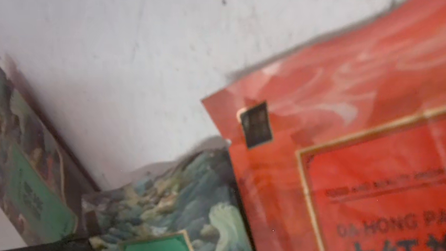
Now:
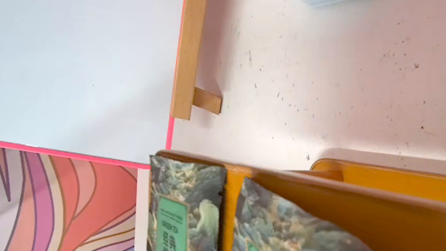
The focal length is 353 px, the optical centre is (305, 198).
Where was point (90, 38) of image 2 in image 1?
out of view
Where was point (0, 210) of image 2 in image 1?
out of view
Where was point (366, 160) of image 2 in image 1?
out of view
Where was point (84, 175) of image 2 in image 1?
out of view
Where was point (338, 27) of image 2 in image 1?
out of view
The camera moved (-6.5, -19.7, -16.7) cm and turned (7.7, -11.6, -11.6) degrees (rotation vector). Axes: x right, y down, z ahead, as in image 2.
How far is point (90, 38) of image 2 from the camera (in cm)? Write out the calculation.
Match in image 1: out of view, so can't triangulate
Estimated depth: about 35.1 cm
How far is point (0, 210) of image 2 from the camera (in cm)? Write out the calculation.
Match in image 1: out of view, so can't triangulate
Estimated depth: about 54.6 cm
